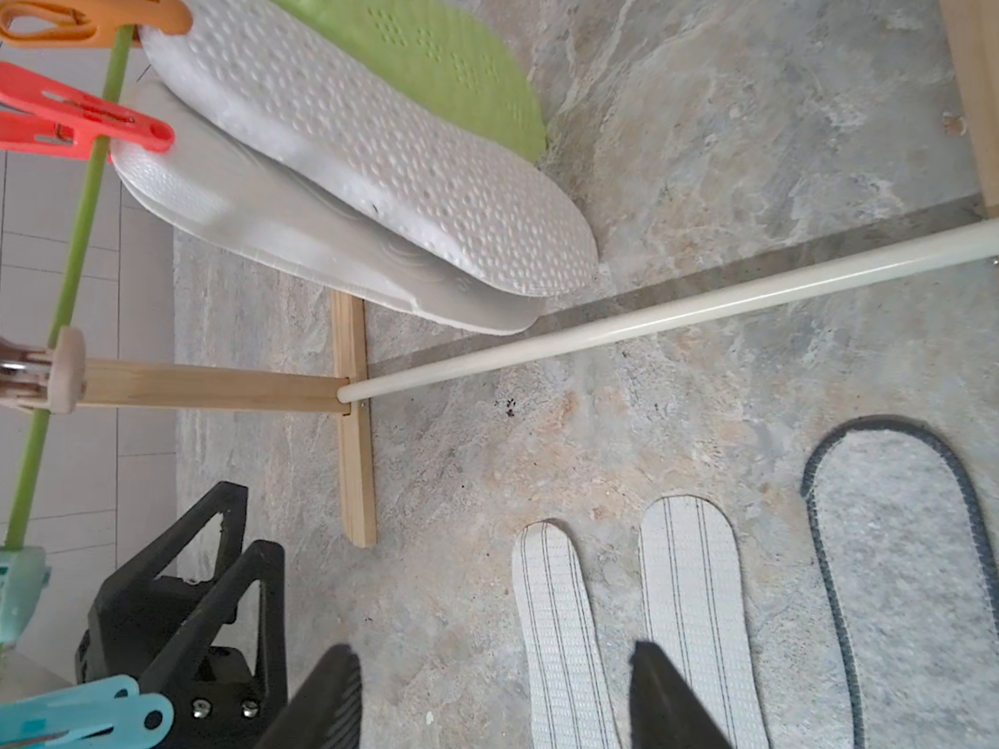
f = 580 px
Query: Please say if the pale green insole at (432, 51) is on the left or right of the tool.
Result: Confirmed: left.
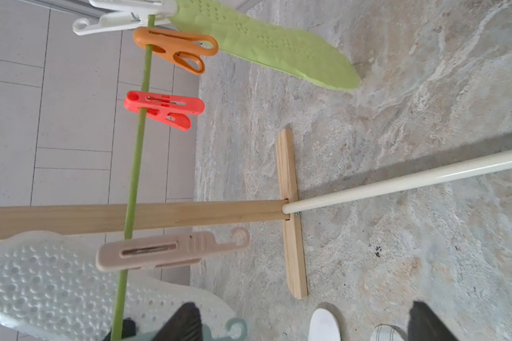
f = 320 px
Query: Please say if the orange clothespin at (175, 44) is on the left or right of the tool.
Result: Confirmed: left.
